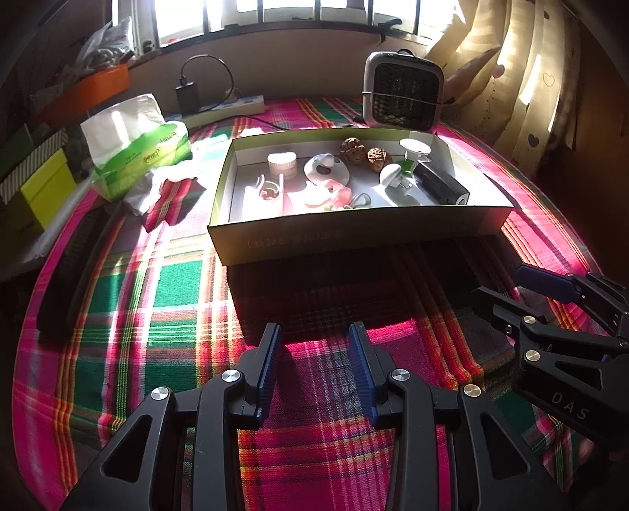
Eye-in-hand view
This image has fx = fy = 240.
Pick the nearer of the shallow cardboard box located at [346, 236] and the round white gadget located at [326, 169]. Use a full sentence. In this photo, of the shallow cardboard box located at [346, 236] and the round white gadget located at [326, 169], the one closer to the camera is the shallow cardboard box.
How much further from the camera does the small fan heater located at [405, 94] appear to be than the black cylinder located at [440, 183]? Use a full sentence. From the camera, the small fan heater located at [405, 94] is more distant than the black cylinder located at [440, 183] by 0.075 m.
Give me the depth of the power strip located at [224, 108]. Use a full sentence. The estimated depth of the power strip located at [224, 108] from the camera is 0.365 m.
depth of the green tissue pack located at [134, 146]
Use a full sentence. The z-distance from the camera to the green tissue pack located at [134, 146] is 0.220 m.
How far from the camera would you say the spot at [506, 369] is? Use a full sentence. The picture puts the spot at [506, 369] at a depth of 0.108 m.
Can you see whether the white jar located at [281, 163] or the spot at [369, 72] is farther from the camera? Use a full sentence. Comparing the spot at [369, 72] and the white jar located at [281, 163], the more distant object is the spot at [369, 72].
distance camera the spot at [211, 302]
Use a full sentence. The spot at [211, 302] has a depth from the camera of 0.142 m.
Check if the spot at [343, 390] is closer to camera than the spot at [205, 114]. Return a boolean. true
